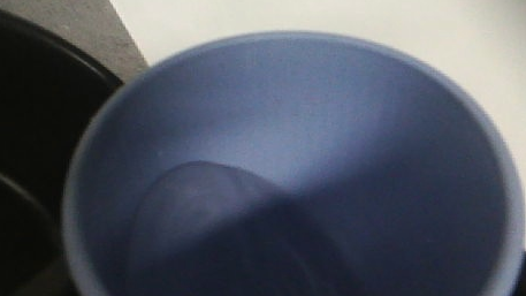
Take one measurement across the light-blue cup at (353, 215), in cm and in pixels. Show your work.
Actual span ~ 7.3 cm
Opposite edges: (65, 215), (523, 215)
Span in pixels = 523 - 65 = 458 px
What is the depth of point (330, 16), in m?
0.358
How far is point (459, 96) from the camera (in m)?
0.111
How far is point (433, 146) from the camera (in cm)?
11.3
